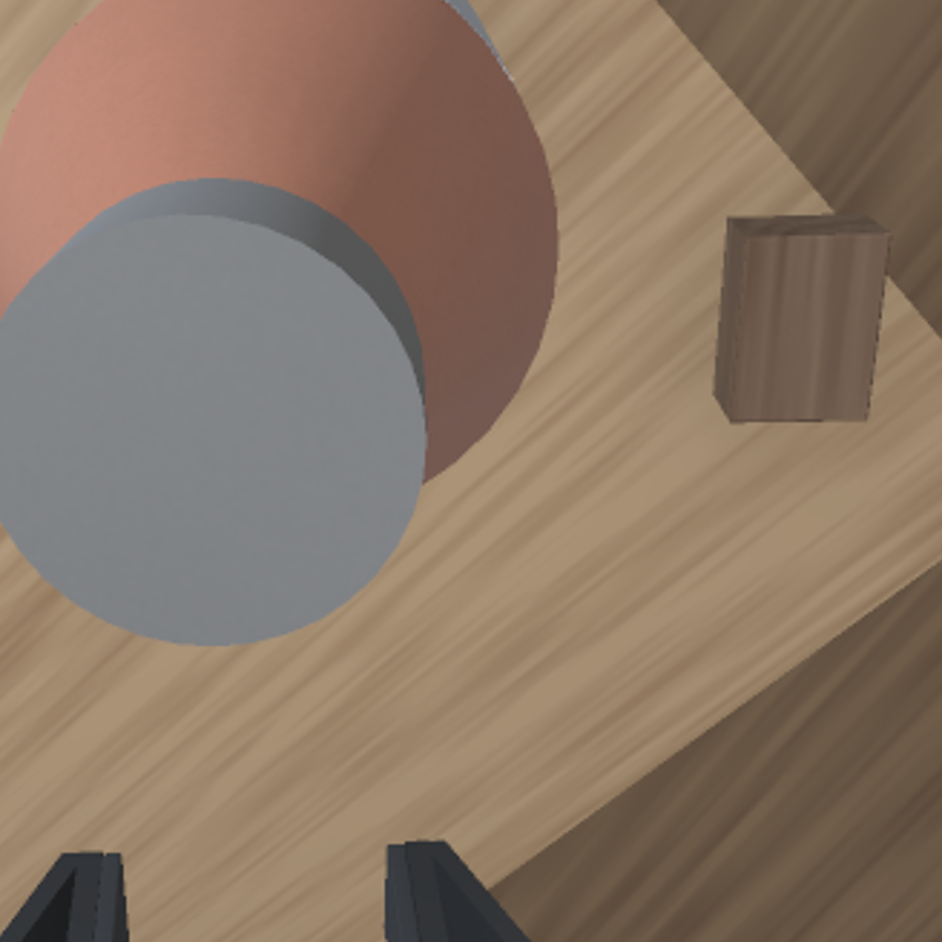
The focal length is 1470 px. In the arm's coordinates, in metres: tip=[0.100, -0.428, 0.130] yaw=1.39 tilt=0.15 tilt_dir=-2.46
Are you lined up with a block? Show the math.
Block: at (799, 317)
Where the gripper would land: (332, 396)
Error right in the image ≈ 0.081 m
Error up in the image ≈ 0.020 m
Image right, in the arm's axes = (cos(yaw), sin(yaw)) = (cos(1.39), sin(1.39)) = (0.180, 0.984)
Image up, in the arm's axes = (-sin(yaw), cos(yaw)) = (-0.984, 0.180)
Move = error right × image right + error up × image up = 0.081 × (0.180, 0.984) + 0.020 × (-0.984, 0.180) = (-0.005, 0.083) m
Target = tip + move = (0.100, -0.428) + (-0.005, 0.083) = (0.095, -0.345) m
Length of the move = √((-0.005)² + 0.083²) = 0.083 m
Lined up (within 0.02 m)? 0.083 ≥ 0.02, so no
